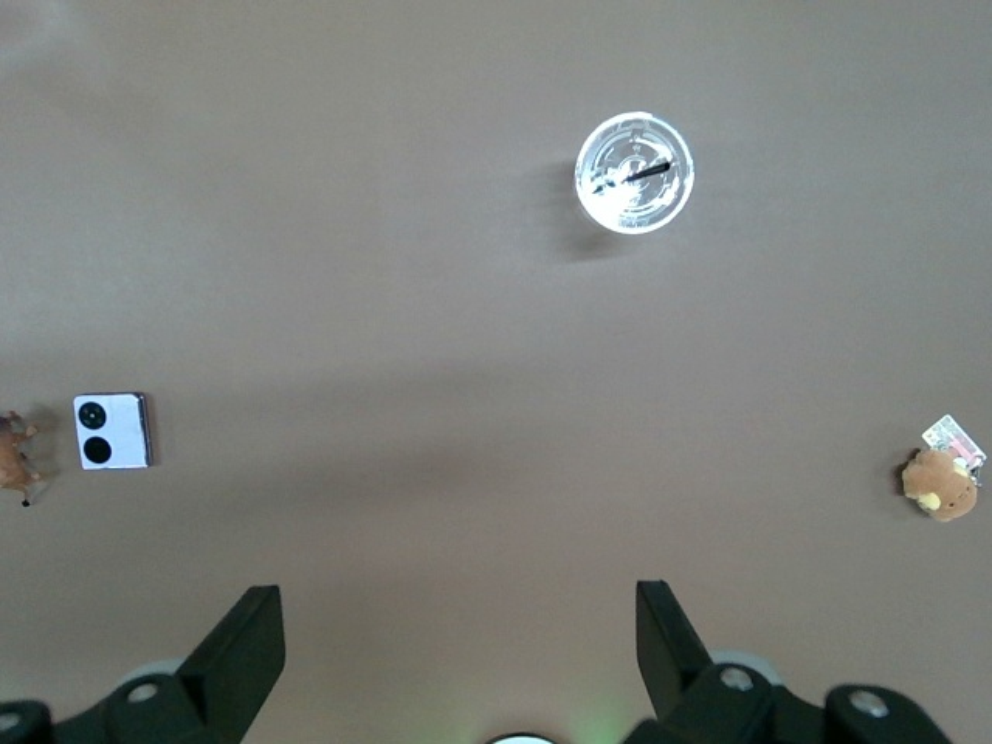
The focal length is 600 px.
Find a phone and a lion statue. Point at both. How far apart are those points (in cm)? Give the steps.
Phone: at (110, 433), depth ≈ 66.9 cm
Lion statue: at (19, 459), depth ≈ 67.8 cm
Gap across the image ≈ 11.5 cm
Depth gap = 67.8 - 66.9 = 0.9 cm
Distance = sqrt(gap across the image^2 + depth gap^2) = sqrt(11.5^2 + 0.9^2) = 11.5 cm
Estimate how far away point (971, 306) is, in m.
0.64
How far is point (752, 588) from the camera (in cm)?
69.8
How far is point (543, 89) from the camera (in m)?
0.62
